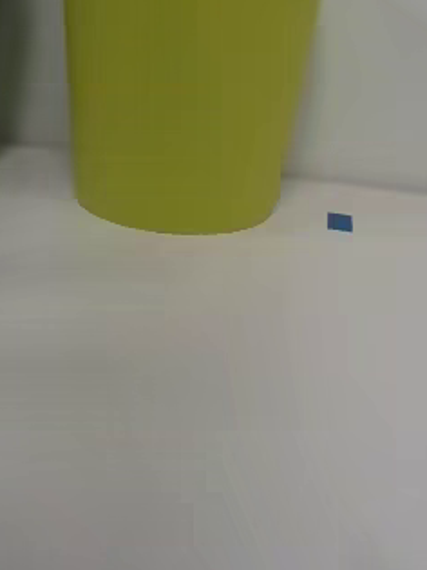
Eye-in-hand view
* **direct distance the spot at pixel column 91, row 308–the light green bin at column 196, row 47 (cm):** 17.7
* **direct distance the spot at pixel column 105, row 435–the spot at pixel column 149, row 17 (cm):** 26.1
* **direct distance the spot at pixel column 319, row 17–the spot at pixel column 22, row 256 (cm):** 32.7
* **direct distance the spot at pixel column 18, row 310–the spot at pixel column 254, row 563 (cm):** 19.4
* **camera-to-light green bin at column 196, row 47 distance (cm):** 43.5
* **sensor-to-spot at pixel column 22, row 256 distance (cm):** 44.1
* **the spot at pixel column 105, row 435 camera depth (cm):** 29.8
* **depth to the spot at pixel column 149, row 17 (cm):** 42.6
